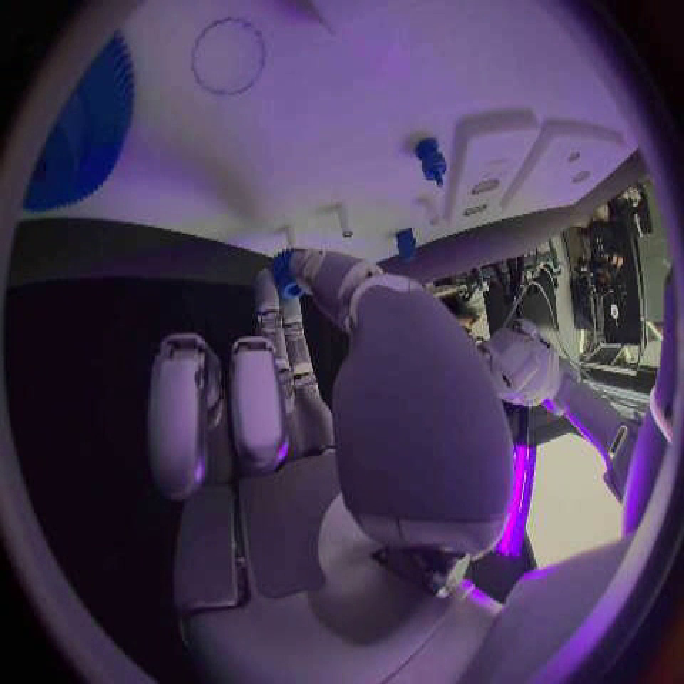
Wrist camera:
Query: Camera distance of pixel (190, 221)?
[A] 0.090 metres
[B] 0.161 metres
Result: A
Query: Can you estimate how far pixel (190, 221) is from pixel (432, 161)?
[A] 0.054 metres
[B] 0.144 metres
[C] 0.033 metres
[D] 0.088 metres
Result: B
Query: What's the depth of pixel (307, 148) in this frame?
[A] 0.282 metres
[B] 0.146 metres
[C] 0.545 metres
[D] 0.076 metres
Result: D
Query: Is pixel (486, 175) further away from the camera than pixel (411, 232)?
[A] No
[B] Yes
Result: A
Query: Checking: how far is pixel (198, 271) from my camera right now?
[A] 0.394 metres
[B] 0.249 metres
[C] 0.157 metres
Result: C
